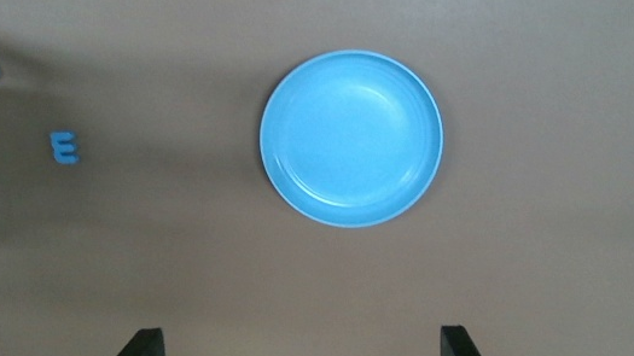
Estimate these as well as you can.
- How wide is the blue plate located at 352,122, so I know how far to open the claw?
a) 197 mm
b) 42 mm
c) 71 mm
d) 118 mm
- a) 197 mm
